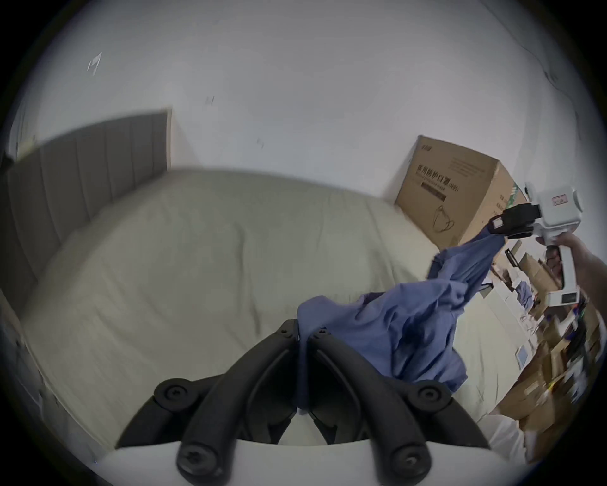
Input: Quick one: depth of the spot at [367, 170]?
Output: The camera is separated from the spot at [367, 170] by 39.7 inches.
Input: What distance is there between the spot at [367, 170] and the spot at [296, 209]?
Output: The spot at [296, 209] lies at a distance from the spot at [367, 170] of about 25.2 inches.
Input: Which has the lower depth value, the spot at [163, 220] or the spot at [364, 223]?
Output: Between the spot at [163, 220] and the spot at [364, 223], the one more in the foreground is the spot at [163, 220].
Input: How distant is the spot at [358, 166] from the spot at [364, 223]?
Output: The actual distance between the spot at [364, 223] and the spot at [358, 166] is close to 19.8 inches.
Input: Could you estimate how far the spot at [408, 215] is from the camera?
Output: Relative to the camera, the spot at [408, 215] sits at a depth of 38.0 inches.
